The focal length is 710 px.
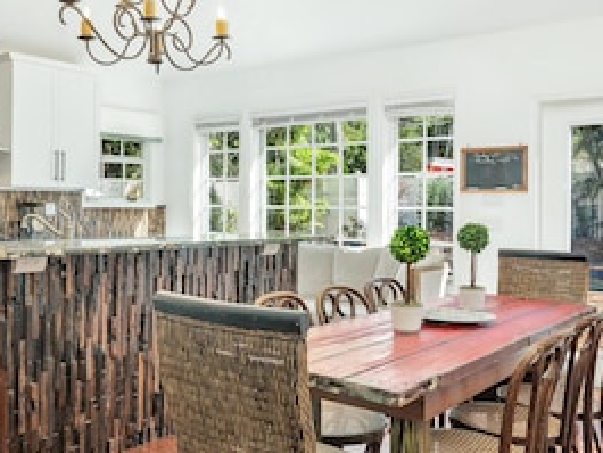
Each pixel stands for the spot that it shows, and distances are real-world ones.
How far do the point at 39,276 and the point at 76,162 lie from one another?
3.26m

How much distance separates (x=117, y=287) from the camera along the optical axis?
3589 mm

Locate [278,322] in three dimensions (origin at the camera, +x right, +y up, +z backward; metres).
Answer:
(-0.05, -0.20, -1.54)

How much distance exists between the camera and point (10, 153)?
5756 millimetres

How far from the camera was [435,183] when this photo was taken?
5.69m

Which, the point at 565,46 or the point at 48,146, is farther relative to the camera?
the point at 48,146

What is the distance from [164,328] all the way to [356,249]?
404 cm

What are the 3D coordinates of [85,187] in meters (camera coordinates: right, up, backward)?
(-1.99, 0.36, -6.33)

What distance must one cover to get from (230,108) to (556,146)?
3.01 metres

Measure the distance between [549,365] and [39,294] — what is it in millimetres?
2159

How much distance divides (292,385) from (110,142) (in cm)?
590

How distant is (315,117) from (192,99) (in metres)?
1.48

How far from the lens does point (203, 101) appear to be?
6961 mm

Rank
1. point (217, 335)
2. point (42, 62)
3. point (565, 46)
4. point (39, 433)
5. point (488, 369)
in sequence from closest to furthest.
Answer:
point (217, 335), point (488, 369), point (39, 433), point (565, 46), point (42, 62)

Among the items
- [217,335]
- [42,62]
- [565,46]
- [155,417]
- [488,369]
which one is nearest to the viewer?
[217,335]

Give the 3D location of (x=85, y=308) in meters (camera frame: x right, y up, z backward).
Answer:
(-1.07, -0.40, -3.42)

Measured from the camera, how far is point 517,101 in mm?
5183

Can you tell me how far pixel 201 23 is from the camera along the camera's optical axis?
20.1 feet

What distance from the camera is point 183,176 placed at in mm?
7143

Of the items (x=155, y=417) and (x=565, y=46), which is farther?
(x=565, y=46)

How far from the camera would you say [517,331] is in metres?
2.83

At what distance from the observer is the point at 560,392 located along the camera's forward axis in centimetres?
334

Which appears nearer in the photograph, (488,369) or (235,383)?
(235,383)
